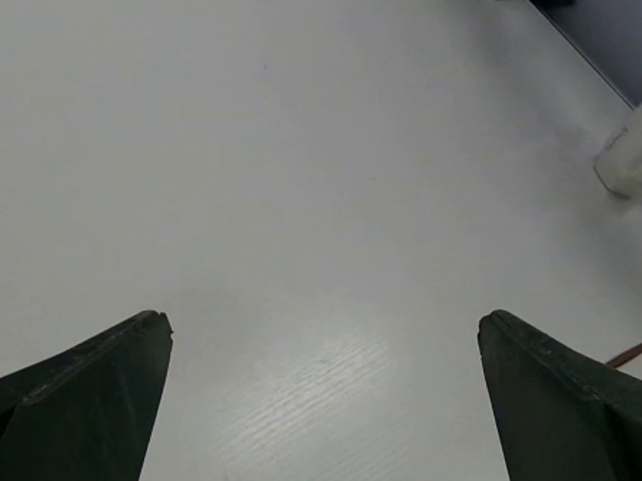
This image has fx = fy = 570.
Question: Guess how far pixel (577, 335) is from the lens.
Answer: About 48.9 centimetres

Question: Pixel (300, 159) vs pixel (0, 191): how much deeper into the scene is the first?
Answer: About 9.6 centimetres

Question: Estimate the true distance between pixel (225, 396) and pixel (192, 306).
Answer: About 6.7 centimetres

Question: How far is it from pixel (0, 191) over to pixel (93, 80)?
Answer: About 12.9 centimetres

Question: Of the two, pixel (28, 464) and pixel (93, 80), which one is farther back?
Answer: Pixel (93, 80)

